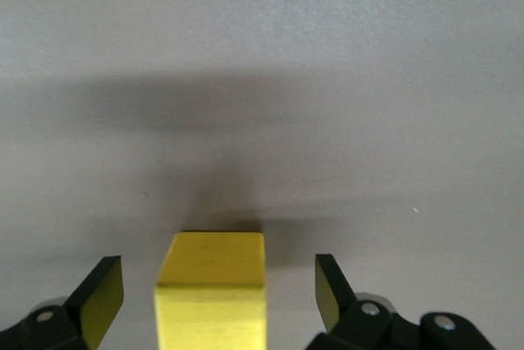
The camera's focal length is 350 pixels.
1. Relative to my fingertips, how far to the side is the yellow block?
left 0.3 cm
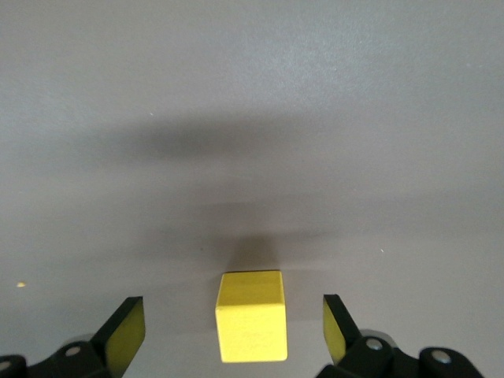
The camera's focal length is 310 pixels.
2. Relative to my fingertips, how far to the side is the yellow block @ <250, 301>?
right 0.9 cm
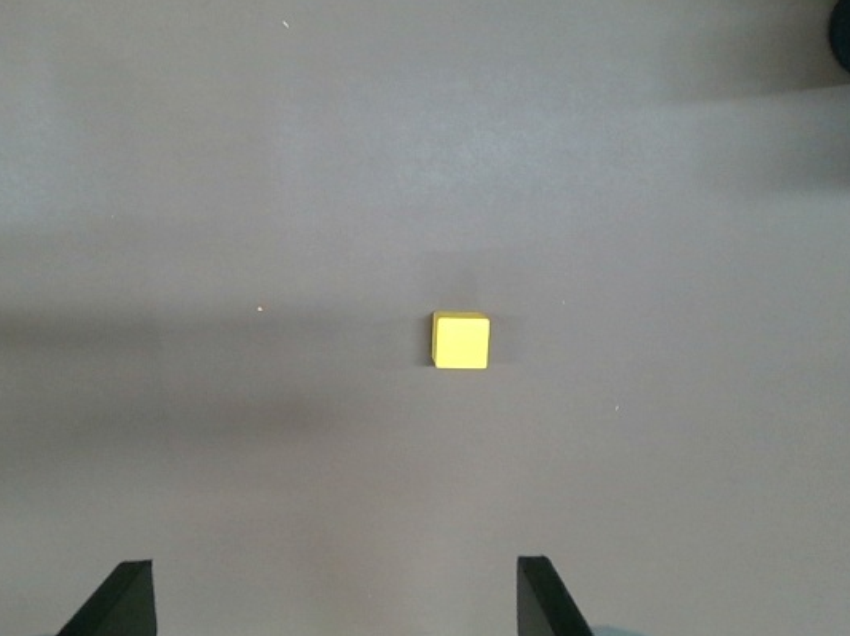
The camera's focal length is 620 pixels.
3. Relative to my fingertips, how far to the side is the yellow block?
right 9.4 cm
